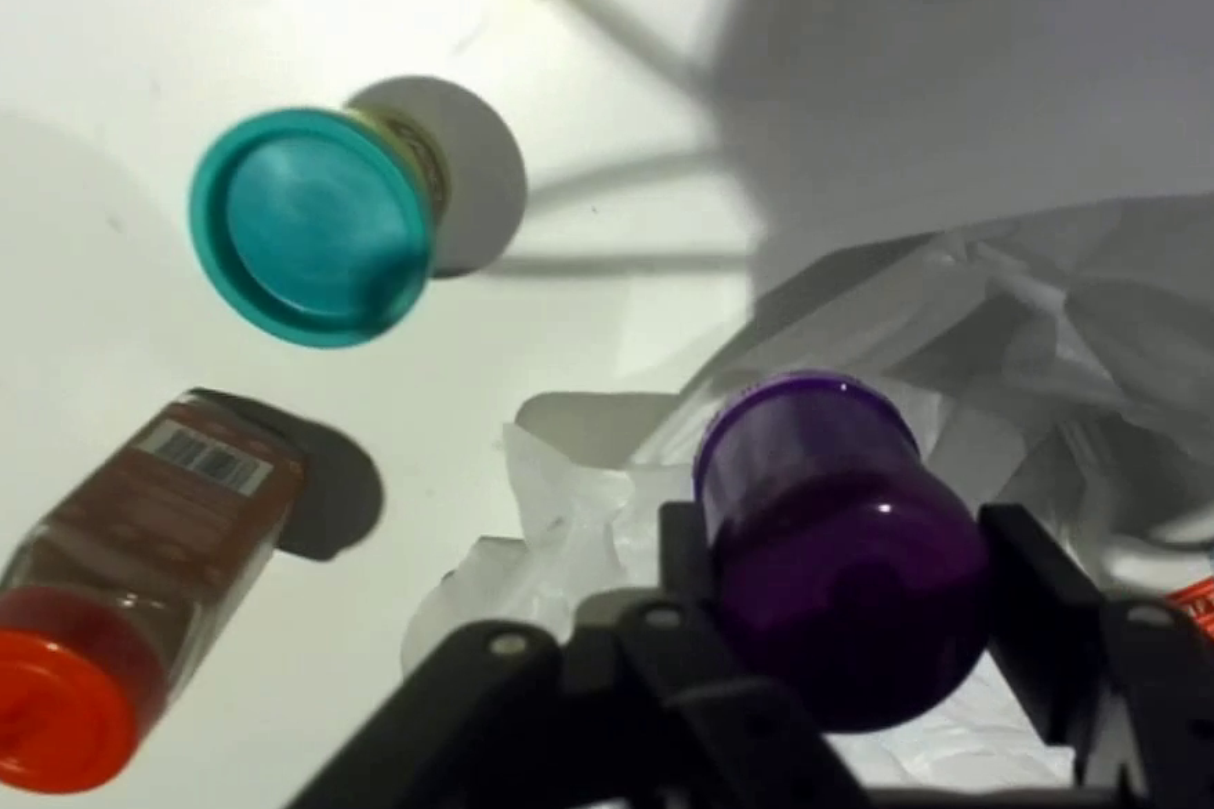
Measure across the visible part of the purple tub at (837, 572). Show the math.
Actual size ≈ 6.4 cm
Opposite edges: (727, 408), (937, 703)
Size in pixels = √((937 − 727)² + (703 − 408)²) = 362 px
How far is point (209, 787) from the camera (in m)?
0.361
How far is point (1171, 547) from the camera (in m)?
0.266
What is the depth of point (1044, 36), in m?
0.242
